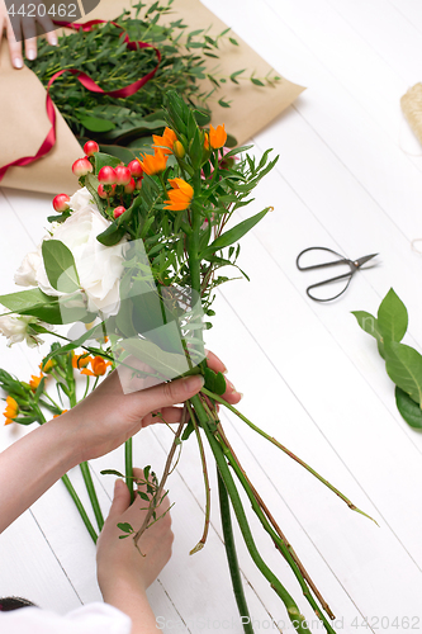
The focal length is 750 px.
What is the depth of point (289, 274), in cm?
107.6
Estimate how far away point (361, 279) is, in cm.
107.3
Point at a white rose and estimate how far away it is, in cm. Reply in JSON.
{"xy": [90, 260], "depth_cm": 58.0}
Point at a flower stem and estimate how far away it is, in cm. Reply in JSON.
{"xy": [287, 452], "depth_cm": 71.5}
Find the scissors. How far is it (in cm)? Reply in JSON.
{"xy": [332, 263], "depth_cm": 107.3}
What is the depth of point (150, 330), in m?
0.632
